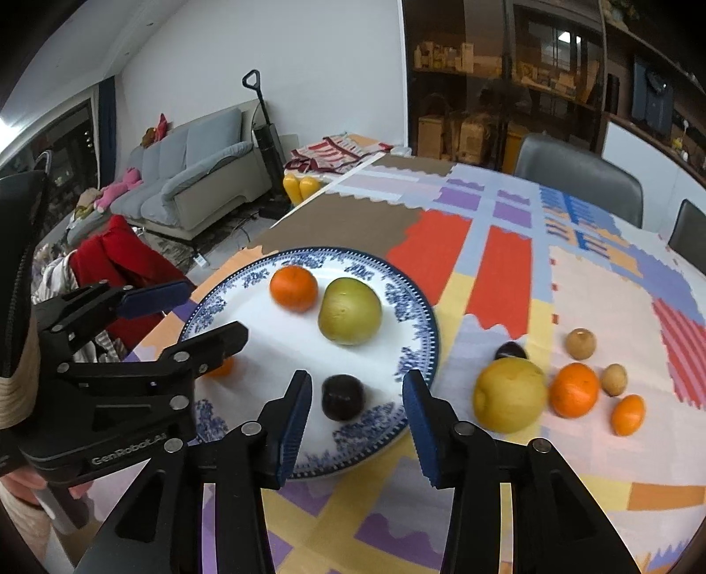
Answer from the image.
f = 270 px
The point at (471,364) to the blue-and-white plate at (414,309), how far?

approx. 6.3 centimeters

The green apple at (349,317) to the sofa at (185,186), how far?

approx. 164.1 centimeters

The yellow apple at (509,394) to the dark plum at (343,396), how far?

approx. 9.5 centimeters

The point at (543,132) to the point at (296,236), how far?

approx. 121.5 centimeters

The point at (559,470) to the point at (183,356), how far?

approx. 14.3 centimeters

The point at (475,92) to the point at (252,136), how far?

approx. 148.1 centimeters

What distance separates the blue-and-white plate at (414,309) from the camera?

approx. 21.2 centimeters

